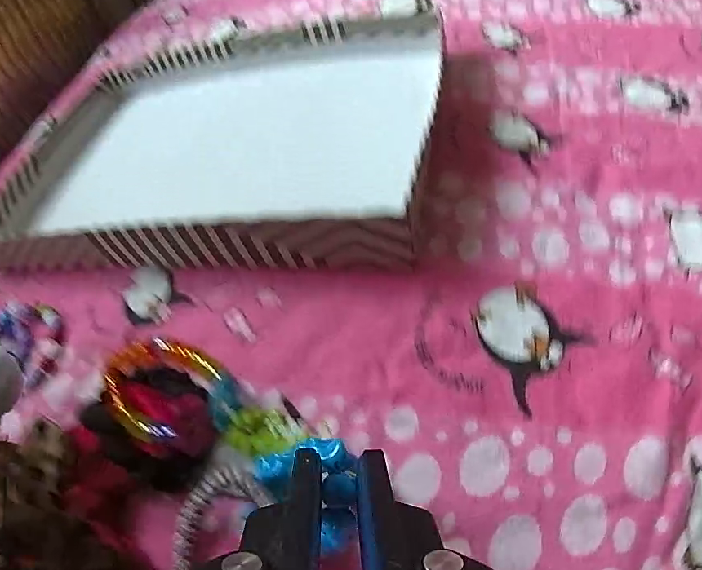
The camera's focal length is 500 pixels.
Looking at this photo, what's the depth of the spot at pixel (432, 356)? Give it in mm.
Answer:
204 millimeters
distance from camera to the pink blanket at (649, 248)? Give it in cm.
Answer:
21.4 centimeters
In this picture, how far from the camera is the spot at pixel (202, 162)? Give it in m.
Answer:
0.333 meters
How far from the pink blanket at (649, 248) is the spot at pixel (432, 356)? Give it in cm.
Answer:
12.2 centimeters
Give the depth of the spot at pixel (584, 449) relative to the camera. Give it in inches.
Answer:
6.5 inches
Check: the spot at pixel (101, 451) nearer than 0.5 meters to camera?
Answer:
yes
